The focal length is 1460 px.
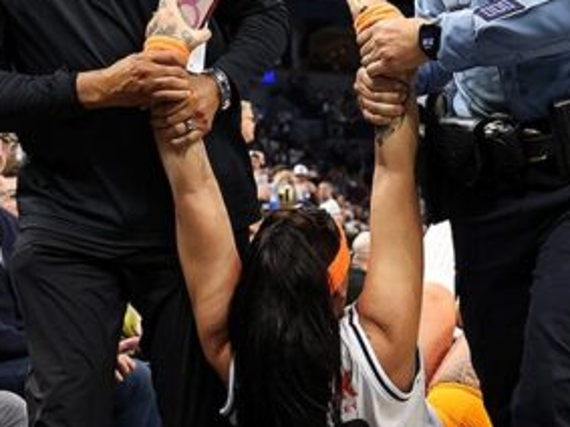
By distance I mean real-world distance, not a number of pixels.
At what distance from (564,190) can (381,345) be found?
0.50 meters

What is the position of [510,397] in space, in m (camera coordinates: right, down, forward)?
(0.44, 0.36, 2.85)

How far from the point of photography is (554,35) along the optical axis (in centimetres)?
259

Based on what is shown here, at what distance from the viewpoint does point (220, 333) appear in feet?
9.40

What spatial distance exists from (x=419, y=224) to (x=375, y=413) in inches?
15.6

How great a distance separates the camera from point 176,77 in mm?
2703

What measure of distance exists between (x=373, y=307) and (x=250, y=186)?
14.2 inches

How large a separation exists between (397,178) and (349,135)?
26.5 metres

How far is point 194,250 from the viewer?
9.22 ft

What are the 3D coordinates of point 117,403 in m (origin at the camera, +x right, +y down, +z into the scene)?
(-0.53, 0.60, 4.66)

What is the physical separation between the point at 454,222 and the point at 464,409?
0.75 meters

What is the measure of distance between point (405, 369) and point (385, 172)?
0.41 metres

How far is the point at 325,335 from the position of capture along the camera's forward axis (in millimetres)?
2880

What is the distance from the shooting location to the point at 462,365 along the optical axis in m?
3.93

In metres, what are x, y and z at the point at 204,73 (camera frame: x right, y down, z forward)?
(-0.16, -0.27, 2.82)

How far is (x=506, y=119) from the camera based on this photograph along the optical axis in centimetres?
274

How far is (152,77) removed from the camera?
2.69 m

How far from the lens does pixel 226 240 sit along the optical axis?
2.84 meters
